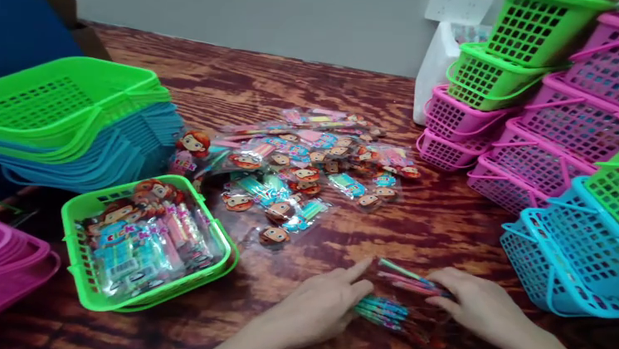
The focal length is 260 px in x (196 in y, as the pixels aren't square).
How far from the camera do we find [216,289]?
361 millimetres

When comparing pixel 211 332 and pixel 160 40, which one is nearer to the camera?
pixel 211 332

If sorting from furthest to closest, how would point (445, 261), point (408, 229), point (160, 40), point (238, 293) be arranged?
point (160, 40), point (408, 229), point (445, 261), point (238, 293)

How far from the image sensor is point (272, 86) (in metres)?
0.89

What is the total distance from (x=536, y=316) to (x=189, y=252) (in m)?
0.52

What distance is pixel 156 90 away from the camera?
0.43 meters

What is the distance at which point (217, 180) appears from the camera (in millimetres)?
534

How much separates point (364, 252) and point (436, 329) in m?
0.17

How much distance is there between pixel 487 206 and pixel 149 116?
0.65 metres

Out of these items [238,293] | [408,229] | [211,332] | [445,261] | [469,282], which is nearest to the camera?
[469,282]

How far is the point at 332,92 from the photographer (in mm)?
889

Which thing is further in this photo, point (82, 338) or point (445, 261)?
point (445, 261)

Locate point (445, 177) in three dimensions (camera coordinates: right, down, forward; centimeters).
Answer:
(32.6, 1.0, 57.6)

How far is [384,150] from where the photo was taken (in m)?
0.61

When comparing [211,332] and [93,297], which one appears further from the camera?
[211,332]

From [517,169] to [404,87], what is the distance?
66.3 cm

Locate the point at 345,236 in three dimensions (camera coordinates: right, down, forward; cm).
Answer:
(6.4, 14.4, 43.1)

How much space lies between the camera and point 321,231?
437 mm

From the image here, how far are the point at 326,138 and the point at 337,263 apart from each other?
1.178ft

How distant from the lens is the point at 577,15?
11.99 inches

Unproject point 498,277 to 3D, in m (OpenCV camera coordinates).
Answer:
(0.321, 0.231, 0.377)

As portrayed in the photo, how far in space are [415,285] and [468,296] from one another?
0.07 m

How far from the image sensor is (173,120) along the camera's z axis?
488mm
